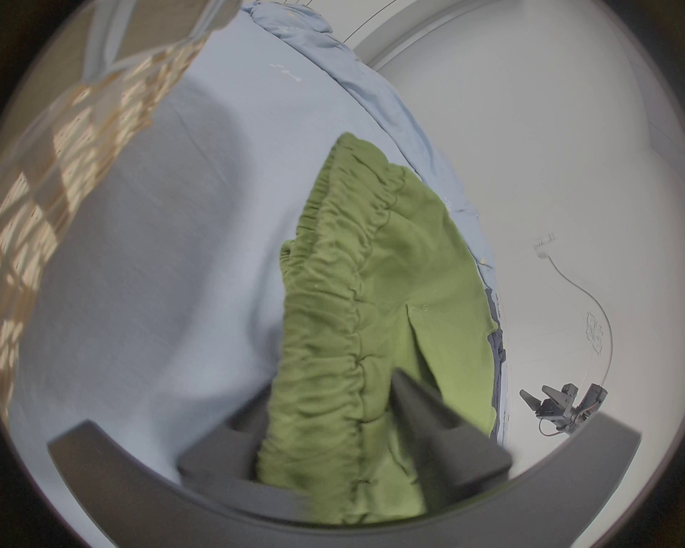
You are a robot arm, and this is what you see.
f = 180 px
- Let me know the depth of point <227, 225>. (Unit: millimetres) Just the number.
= 77
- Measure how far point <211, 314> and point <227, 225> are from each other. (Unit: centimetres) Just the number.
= 4.1
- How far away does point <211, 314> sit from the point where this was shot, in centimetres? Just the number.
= 6.3
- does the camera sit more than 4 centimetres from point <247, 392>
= yes
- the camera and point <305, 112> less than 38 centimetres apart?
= yes
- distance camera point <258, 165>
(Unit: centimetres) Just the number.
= 9.8
